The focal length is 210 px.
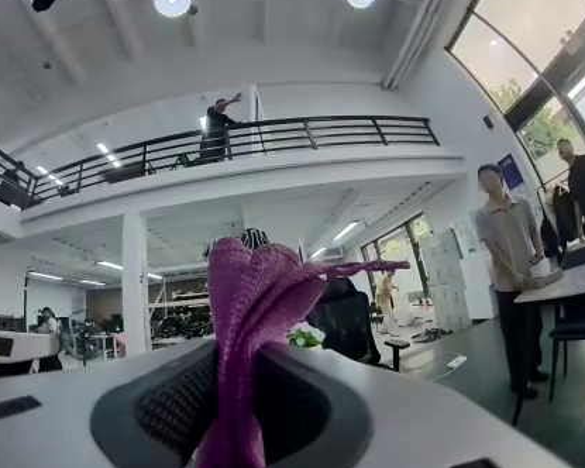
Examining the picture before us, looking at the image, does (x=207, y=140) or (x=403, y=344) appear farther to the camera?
(x=207, y=140)

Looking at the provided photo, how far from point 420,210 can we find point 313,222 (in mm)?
2311

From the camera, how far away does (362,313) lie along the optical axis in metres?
1.62

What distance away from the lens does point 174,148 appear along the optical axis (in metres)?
2.81

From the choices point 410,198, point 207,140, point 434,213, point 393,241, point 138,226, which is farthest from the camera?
point 393,241

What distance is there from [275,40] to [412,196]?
14.530ft

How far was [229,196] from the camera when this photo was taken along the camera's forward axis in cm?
247.2

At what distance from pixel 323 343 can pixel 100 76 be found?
6199 millimetres

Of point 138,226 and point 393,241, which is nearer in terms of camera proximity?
point 138,226

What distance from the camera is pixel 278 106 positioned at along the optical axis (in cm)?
350.7

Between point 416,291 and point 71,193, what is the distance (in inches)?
285.75

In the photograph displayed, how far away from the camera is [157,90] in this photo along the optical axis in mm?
3010

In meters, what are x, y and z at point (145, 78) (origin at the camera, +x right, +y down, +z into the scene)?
(-2.726, -3.192, 2.996)

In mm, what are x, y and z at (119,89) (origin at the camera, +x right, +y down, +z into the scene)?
(-3289, -3005, 2845)

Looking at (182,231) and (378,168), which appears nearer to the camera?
(378,168)

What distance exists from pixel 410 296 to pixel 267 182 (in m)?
4.54

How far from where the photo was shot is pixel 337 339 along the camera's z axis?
1557 mm

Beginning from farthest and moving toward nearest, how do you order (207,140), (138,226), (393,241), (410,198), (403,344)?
1. (393,241)
2. (410,198)
3. (207,140)
4. (138,226)
5. (403,344)

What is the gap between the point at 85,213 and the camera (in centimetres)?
204.7

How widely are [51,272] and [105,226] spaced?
2.97m

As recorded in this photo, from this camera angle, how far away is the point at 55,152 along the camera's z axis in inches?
131.13

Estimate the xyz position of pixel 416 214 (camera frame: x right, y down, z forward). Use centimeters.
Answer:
(275.1, -41.0, 459.6)

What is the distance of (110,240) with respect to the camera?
3154 millimetres
